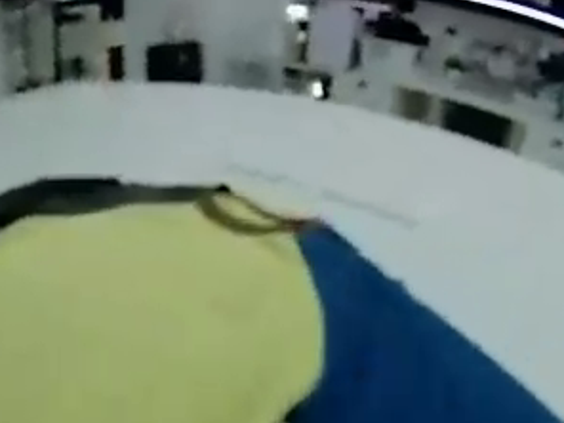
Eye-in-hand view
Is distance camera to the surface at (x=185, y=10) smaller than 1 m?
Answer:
no
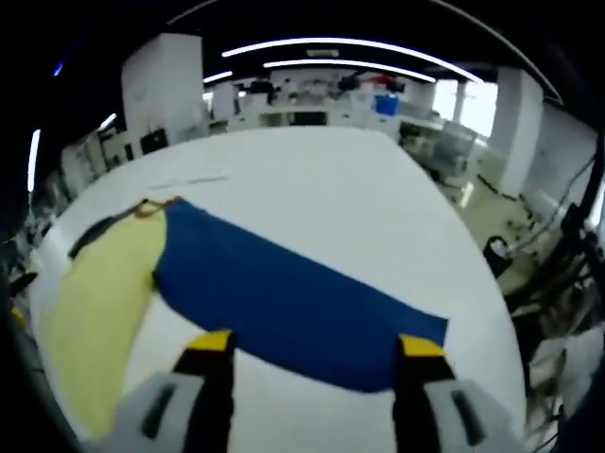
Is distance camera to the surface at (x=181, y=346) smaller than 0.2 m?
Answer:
yes
